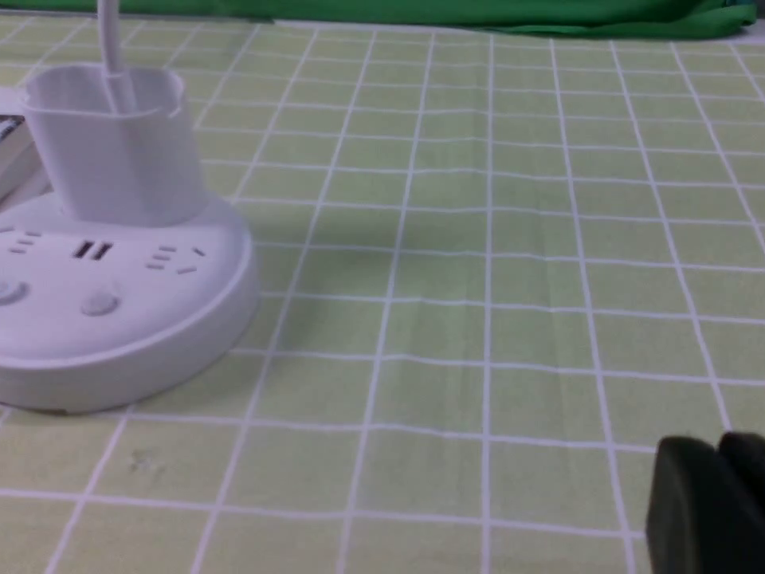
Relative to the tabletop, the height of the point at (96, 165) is 6.3 cm.
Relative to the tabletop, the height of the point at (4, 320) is 3.2 cm.
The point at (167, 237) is 3.2 cm above the tabletop.
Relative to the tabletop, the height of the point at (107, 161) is 6.6 cm.
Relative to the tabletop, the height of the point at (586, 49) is 0.0 cm.
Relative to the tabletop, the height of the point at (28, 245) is 3.2 cm.
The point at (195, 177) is 5.0 cm above the tabletop.
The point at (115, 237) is 3.2 cm above the tabletop.
